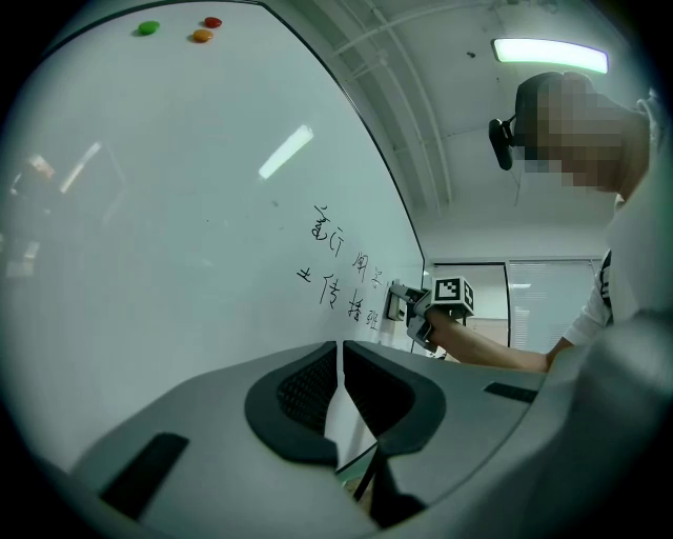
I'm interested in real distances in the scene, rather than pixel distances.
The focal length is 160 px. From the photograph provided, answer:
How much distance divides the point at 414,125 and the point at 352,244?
188.9 cm

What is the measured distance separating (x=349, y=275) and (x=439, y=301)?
0.626 feet

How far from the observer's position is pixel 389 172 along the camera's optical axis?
47.4 centimetres

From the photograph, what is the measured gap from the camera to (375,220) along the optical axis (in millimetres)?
371

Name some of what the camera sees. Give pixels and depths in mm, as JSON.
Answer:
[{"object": "eraser", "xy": [398, 301], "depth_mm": 405}]

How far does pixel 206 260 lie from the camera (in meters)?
0.117

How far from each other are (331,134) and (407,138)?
196.1 cm

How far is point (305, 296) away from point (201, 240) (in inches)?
5.27

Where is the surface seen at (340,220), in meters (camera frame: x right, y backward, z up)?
(0.003, -0.265, 0.079)

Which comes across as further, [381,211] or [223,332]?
[381,211]

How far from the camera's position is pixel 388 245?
16.82 inches

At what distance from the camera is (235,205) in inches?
5.36

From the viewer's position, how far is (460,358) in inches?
9.60

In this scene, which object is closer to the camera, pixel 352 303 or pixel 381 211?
pixel 352 303

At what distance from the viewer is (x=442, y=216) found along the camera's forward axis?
2.135 m

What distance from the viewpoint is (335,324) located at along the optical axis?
9.78 inches

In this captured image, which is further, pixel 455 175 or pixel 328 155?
pixel 455 175

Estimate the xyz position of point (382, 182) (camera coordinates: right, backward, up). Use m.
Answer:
(0.126, -0.420, 0.243)
